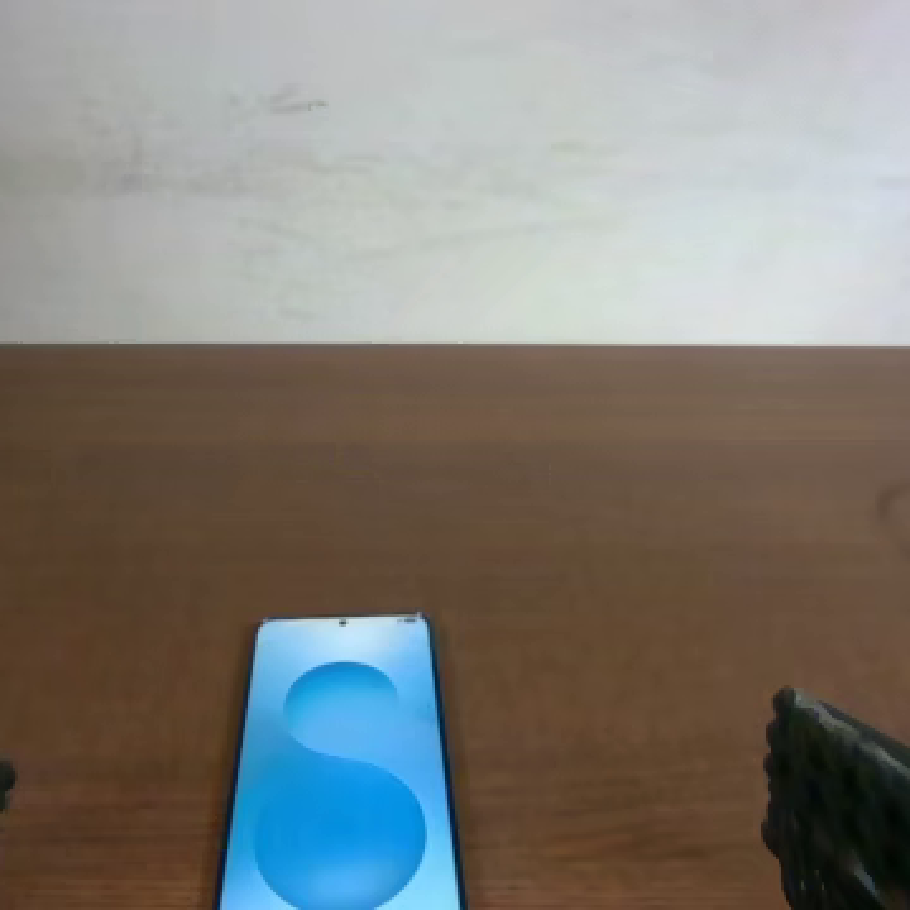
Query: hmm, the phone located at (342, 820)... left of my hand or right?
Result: Left
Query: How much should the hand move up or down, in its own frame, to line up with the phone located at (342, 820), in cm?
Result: 15.1 centimetres down
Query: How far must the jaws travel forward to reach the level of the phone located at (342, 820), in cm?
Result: About 11.6 centimetres
